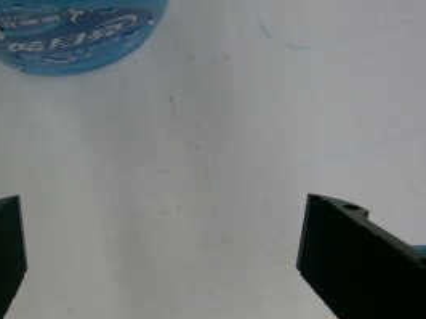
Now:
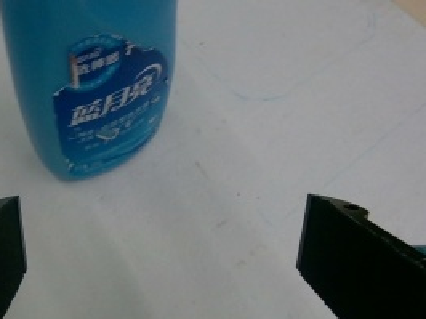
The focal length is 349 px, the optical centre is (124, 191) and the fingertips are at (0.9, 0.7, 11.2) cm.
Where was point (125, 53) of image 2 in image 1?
[70, 16]
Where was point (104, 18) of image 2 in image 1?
out of view
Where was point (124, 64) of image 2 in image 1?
[73, 21]
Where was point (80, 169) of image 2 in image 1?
[33, 71]
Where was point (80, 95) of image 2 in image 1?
[12, 38]
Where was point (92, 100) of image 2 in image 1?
[30, 41]
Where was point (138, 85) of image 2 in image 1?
[99, 31]
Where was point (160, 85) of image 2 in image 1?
[139, 25]
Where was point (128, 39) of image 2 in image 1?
[71, 8]
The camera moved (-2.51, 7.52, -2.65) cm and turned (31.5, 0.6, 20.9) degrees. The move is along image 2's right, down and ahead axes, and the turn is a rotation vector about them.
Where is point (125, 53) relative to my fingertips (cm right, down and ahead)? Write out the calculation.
Match in image 1: (70, 16)
Lens distortion: small
With the camera's turn undone = (70, 16) rotated by (-31.5, -0.6, -20.9) degrees = (51, 245)
Shift in y = 245 - 53 = 192 px
Pixels from centre = 245 - 191 = 54 px
Depth = (focal length * move down - pixels from centre * move ahead) / shift = (349 * 7.52 - 54 * (-2.65)) / 192 = (2624.48 - (-143.1)) / 192 = 2767.58 / 192 = 14.4 cm
Right of the camera = (x - centre x) * depth / focal length = (125 - 124) * 14.4 / 349 = 0.0 cm
Down from the camera = (y - centre y) * depth / focal length = (53 - 191) * 14.4 / 349 = -5.7 cm
From the fingertips = (right, down, depth) - fingertips = (0.0, -5.7, 14.4) - (0.9, 0.7, 11.2) = (-0.9, -6.4, 3.2) cm
Would the fingertips close on that exact spot? no
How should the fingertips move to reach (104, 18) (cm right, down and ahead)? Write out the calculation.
Match in image 1: out of view, so can't triangulate
Depth ~ 13.1 cm
Right of the camera = (x - centre x) * depth / focal length = (104 - 124) * 13.1 / 349 = -0.8 cm
Down from the camera = (y - centre y) * depth / focal length = (18 - 191) * 13.1 / 349 = -6.5 cm
From the fingertips = (right, down, depth) - fingertips = (-0.8, -6.5, 13.1) - (0.9, 0.7, 11.2) = (-1.7, -7.2, 1.9) cm
Would the fingertips close on that exact spot? no
